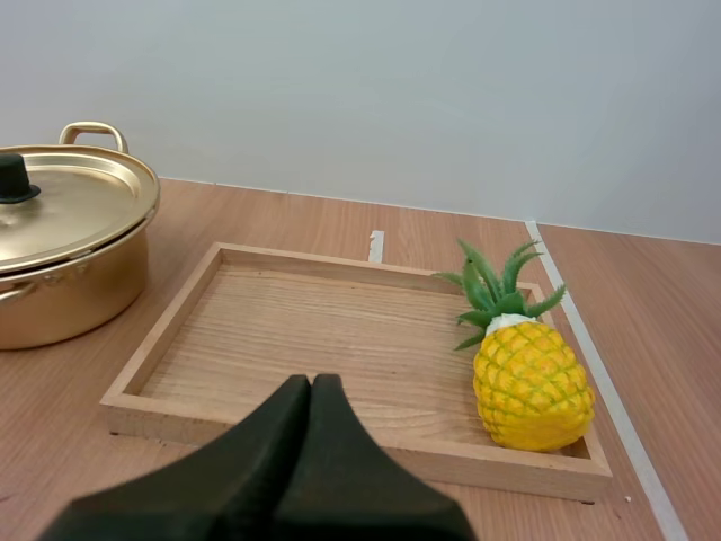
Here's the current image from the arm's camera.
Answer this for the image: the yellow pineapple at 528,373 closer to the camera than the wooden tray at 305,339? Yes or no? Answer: Yes.
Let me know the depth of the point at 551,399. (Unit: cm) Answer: 20.3 cm.
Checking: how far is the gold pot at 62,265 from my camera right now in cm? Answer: 24.0 cm.
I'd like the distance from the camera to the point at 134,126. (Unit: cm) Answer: 45.4 cm.
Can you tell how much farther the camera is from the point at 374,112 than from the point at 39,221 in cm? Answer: 16.2 cm.
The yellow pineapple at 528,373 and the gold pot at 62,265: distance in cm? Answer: 25.5 cm.
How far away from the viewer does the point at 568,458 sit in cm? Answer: 21.6 cm.
